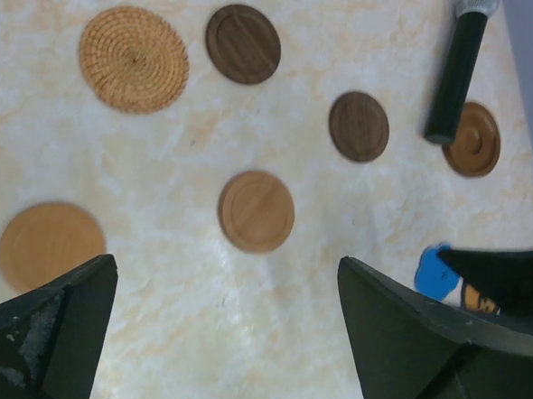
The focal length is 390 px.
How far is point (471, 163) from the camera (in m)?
0.555
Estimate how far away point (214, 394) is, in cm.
41.1
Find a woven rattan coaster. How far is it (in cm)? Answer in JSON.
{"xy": [134, 58], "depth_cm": 38.8}
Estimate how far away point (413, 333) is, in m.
0.089
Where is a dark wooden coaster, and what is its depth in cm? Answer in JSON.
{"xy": [242, 38], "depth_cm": 43.1}
